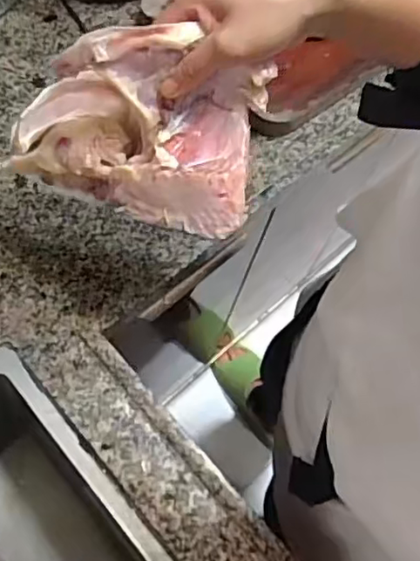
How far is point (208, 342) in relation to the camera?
1.396 metres

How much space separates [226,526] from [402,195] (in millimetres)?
320

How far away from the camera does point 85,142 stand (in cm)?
46.6

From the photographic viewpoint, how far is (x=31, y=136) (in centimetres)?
51.2

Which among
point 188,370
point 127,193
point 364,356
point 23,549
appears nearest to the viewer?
point 364,356

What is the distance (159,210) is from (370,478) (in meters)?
0.221

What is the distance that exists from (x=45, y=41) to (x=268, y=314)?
86.5cm

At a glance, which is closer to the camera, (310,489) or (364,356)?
(364,356)

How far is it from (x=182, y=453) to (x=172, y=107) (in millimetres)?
301

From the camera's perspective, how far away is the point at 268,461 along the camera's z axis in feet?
4.464

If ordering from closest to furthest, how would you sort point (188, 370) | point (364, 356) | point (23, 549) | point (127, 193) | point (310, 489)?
point (364, 356) → point (127, 193) → point (310, 489) → point (23, 549) → point (188, 370)

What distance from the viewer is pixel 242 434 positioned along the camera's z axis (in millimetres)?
1383

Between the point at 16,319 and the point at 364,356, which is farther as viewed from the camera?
the point at 16,319

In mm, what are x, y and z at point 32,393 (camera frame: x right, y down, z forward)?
(-168, 105, 554)

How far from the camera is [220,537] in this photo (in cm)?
52.7

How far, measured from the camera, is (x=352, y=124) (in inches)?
28.96

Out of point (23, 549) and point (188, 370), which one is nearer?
point (23, 549)

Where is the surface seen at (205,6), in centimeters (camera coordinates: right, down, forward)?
(-0.4, -19.0, 40.5)

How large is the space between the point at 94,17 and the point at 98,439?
0.561 meters

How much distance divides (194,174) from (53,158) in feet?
0.444

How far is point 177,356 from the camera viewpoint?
136.9 centimetres

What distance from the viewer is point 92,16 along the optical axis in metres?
0.785

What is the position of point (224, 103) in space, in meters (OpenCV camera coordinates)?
(0.009, -0.134, 0.449)
